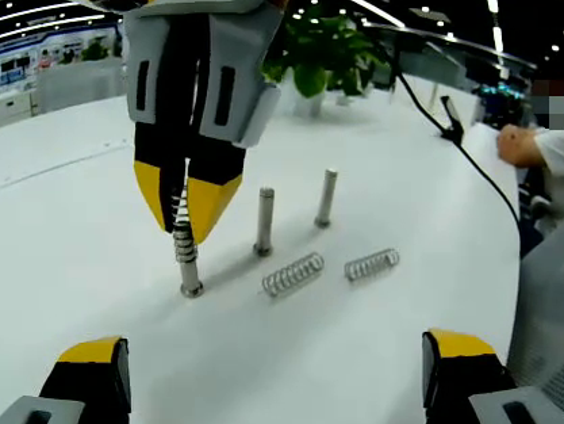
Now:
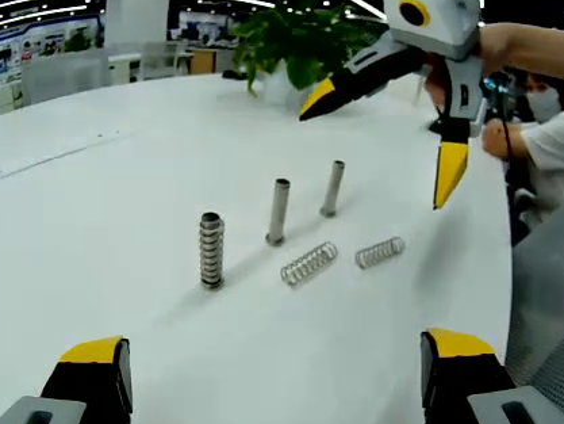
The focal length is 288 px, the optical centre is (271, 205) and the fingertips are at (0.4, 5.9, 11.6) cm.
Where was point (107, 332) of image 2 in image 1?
[102, 333]
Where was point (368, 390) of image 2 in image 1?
[362, 401]
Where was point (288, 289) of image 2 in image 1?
[270, 300]
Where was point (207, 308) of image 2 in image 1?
[191, 315]
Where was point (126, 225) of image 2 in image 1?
[120, 233]
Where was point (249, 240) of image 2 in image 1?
[237, 249]
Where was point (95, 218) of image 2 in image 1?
[93, 225]
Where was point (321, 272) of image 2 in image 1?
[307, 283]
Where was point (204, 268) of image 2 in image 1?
[185, 278]
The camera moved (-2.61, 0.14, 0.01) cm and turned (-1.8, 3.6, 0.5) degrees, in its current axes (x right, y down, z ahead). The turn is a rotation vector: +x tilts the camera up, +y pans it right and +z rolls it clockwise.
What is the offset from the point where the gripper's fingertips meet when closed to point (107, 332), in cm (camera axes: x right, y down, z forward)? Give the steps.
Match in image 1: (102, 333)
Lens distortion: too large to triangulate
Depth by eye ~ 15.2 cm
Right of the camera ~ -10.7 cm
Down from the camera ~ 8.3 cm
Offset = (right, down, depth) - fingertips = (-10.7, 8.3, 15.2) - (0.4, 5.9, 11.6) = (-11.1, 2.4, 3.6) cm
Would closing now pinch that exact spot? no
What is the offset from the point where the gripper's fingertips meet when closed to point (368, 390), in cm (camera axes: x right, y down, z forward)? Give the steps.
Match in image 1: (362, 401)
Lens distortion: too large to triangulate
Depth by eye ~ 14.0 cm
Right of the camera ~ 5.9 cm
Down from the camera ~ 11.2 cm
Offset = (right, down, depth) - fingertips = (5.9, 11.2, 14.0) - (0.4, 5.9, 11.6) = (5.5, 5.3, 2.4) cm
Would closing now pinch that exact spot? no
